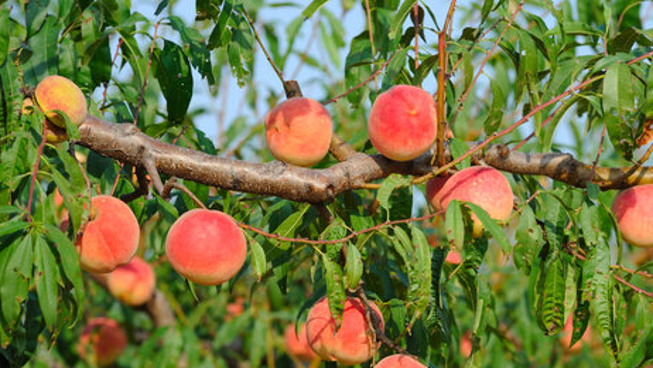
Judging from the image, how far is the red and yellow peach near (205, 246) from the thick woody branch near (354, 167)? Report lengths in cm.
Around 18.8 centimetres.
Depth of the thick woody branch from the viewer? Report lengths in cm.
Maybe 119.2 centimetres.
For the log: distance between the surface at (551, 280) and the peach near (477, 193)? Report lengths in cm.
Approximately 10.8 centimetres.
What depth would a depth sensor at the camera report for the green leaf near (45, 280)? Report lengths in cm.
The green leaf near (45, 280) sits about 96.5 centimetres away.
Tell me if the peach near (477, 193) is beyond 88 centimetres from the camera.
yes
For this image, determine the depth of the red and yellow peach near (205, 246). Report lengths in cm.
108.7 centimetres or so.
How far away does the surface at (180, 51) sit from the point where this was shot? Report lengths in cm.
131.8 centimetres.
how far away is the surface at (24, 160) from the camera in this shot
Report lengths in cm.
The surface at (24, 160) sits about 102.4 centimetres away.
